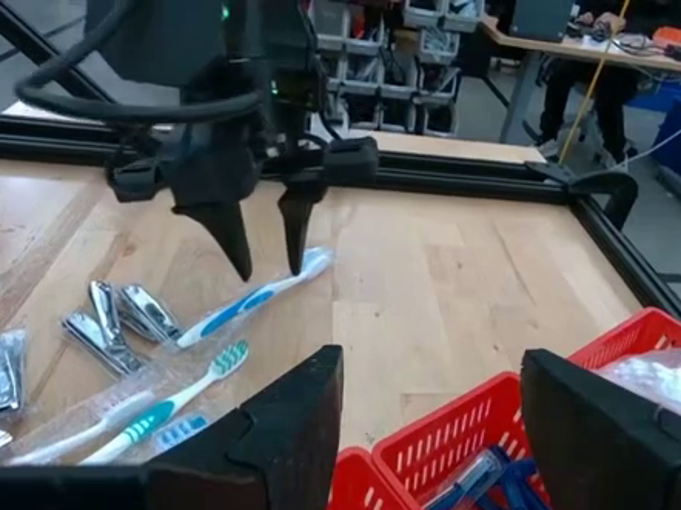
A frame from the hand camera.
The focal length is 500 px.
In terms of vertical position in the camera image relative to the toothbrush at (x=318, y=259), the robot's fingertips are further down.
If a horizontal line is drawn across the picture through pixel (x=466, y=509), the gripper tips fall above it.
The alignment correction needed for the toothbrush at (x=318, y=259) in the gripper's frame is 6.9 cm left and 8.9 cm down.
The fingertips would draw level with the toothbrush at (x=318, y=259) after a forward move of 34.4 cm.
